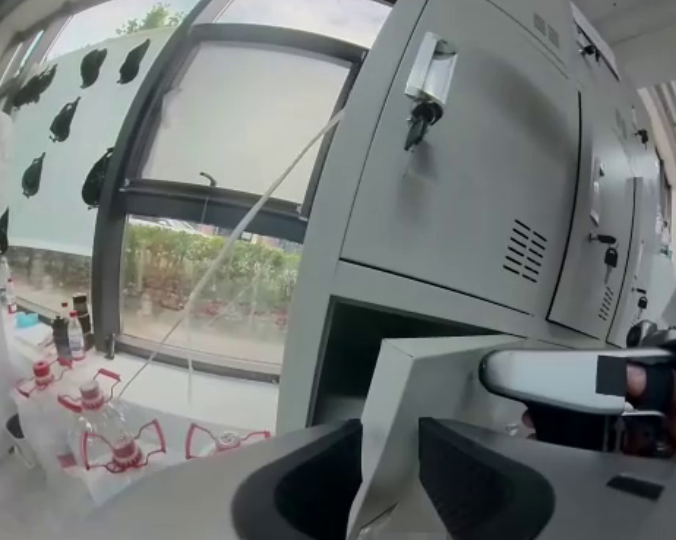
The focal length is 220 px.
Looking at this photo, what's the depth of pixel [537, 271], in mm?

208

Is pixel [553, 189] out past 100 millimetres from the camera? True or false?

True

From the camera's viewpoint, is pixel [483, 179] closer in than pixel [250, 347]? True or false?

True

